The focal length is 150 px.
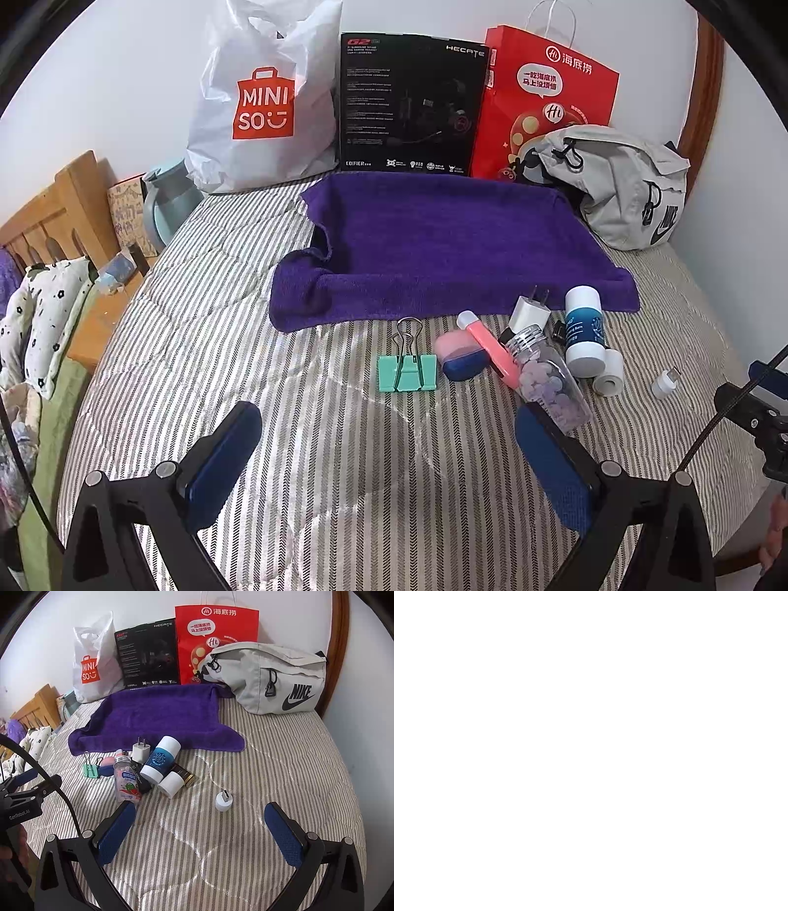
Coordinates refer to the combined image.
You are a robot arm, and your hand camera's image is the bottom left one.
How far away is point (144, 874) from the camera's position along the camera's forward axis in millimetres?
150

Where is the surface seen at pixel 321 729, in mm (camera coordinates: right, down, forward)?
(355, -85, 330)

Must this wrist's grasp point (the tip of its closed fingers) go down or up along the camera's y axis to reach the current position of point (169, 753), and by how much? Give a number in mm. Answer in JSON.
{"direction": "up", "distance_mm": 44}

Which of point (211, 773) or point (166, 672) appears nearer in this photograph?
point (211, 773)

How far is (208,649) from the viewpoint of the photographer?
13.35 inches

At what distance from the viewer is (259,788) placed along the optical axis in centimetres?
23.1

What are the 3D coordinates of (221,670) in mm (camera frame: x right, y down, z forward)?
(52, -208, 315)

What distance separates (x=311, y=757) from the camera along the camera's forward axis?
0.877 feet

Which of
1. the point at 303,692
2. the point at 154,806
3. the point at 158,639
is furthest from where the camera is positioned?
the point at 158,639

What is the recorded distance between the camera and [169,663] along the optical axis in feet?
1.32

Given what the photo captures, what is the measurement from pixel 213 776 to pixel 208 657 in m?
0.30

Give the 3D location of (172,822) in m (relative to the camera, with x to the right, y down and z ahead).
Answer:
(-0.040, 0.091, 0.200)

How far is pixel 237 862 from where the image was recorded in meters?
0.16

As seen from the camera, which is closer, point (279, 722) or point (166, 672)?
point (279, 722)

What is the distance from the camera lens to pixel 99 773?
0.820 feet

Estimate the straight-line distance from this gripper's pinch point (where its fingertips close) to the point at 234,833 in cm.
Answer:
10.1

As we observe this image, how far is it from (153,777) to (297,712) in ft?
1.41

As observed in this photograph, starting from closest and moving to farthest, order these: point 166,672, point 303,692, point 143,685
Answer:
1. point 303,692
2. point 166,672
3. point 143,685

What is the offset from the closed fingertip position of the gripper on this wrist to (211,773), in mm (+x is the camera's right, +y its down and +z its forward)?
(18, -11, 124)

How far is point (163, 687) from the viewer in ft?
1.28

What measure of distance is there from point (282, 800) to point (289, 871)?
0.12 meters

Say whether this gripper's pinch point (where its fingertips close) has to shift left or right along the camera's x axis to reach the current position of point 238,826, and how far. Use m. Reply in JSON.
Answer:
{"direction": "right", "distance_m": 0.054}

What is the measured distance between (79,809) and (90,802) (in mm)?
33

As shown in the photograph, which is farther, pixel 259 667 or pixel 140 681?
pixel 140 681

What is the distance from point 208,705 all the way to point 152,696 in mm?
167

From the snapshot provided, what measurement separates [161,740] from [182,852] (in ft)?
0.57

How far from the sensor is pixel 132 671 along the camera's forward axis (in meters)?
0.43
